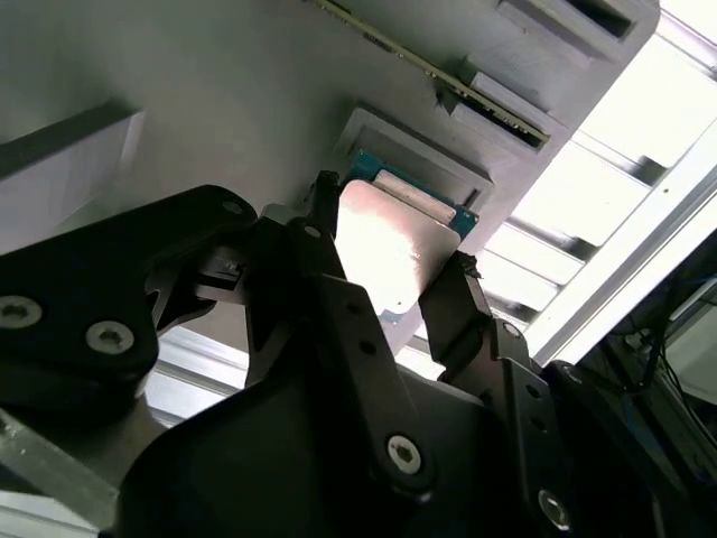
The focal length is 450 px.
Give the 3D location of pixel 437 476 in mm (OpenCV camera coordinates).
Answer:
(11, 30, 62)

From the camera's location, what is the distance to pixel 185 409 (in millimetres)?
259

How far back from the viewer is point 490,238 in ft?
0.607

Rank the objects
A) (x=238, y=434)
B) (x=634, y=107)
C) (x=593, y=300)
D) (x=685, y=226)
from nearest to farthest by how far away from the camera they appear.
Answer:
(x=238, y=434), (x=634, y=107), (x=685, y=226), (x=593, y=300)

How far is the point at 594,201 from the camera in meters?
0.182

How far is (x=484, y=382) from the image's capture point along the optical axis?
3.95 inches

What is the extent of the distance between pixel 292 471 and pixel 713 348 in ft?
4.563

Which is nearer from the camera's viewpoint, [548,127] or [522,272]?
[548,127]

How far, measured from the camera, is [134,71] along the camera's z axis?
0.511 ft

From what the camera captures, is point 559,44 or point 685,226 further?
point 685,226

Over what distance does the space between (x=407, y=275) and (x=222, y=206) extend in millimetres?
69

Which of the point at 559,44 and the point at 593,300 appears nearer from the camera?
the point at 559,44

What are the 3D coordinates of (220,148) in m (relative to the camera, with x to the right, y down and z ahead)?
(-0.052, -0.045, 0.169)

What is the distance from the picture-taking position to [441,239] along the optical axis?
0.472ft

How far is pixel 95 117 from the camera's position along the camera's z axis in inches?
5.89

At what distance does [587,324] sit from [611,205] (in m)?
0.063

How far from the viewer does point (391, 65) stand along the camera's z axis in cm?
15.1

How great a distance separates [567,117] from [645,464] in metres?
0.119

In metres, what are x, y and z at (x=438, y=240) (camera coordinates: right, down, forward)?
(0.026, -0.009, 0.144)

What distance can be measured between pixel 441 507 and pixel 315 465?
19mm

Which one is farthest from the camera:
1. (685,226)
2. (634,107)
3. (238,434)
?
(685,226)

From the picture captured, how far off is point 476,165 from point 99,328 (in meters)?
0.141

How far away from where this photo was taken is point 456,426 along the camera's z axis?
8.1 cm
